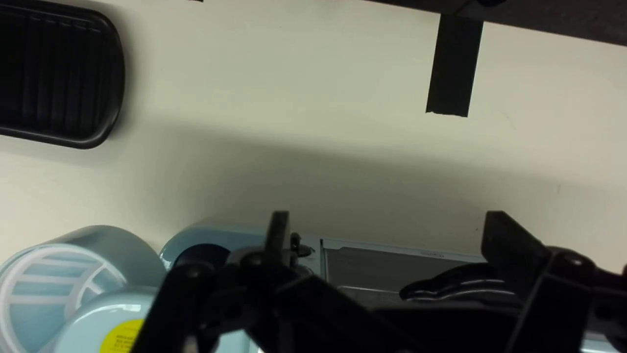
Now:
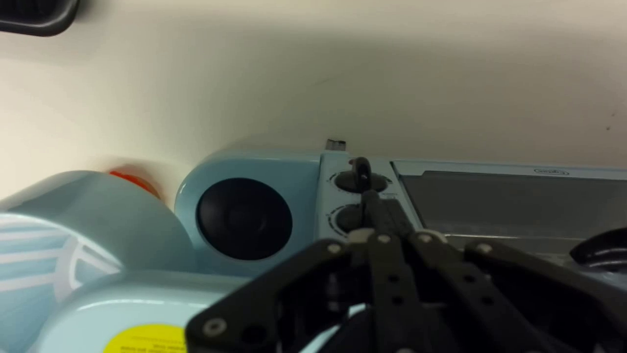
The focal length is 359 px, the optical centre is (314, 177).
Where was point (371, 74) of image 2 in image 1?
[310, 180]
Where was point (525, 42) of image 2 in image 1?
[412, 163]
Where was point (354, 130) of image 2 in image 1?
[299, 219]
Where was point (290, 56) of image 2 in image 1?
[254, 166]
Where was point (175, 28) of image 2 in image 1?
[175, 145]
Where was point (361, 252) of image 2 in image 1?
on the gripper
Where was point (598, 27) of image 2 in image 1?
[458, 156]
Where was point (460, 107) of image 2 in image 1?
[374, 204]
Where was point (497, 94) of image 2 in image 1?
[399, 197]
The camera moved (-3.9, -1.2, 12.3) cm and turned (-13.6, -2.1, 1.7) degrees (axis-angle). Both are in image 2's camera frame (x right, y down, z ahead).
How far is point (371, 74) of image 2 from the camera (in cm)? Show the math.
Match in image 1: (310, 180)
Lens distortion: small
Without the rotation = (310, 180) rotated by (13.6, 2.1, -1.7) degrees = (322, 93)
Shift in x = 322 − 371 = -49 px
Pixels from centre = 322 − 314 = 8 px
Depth = (focal length × move right − pixels from centre × move ahead) ÷ shift = (359 × (-3.9) − 8 × 12.3) ÷ (-49) = (-1400.1 − 98.4) ÷ (-49) = -1498.5 ÷ (-49) = 30.6 cm
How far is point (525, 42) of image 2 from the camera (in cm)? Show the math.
Match in image 1: (412, 163)
Lens distortion: small
Without the rotation = (412, 163) rotated by (13.6, 2.1, -1.7) degrees = (429, 71)
Shift in x = 429 − 525 = -96 px
Pixels from centre = 429 − 314 = 115 px
Depth = (focal length × move right − pixels from centre × move ahead) ÷ shift = (359 × (-3.9) − 115 × 12.3) ÷ (-96) = (-1400.1 − 1414.5) ÷ (-96) = -2814.6 ÷ (-96) = 29.3 cm
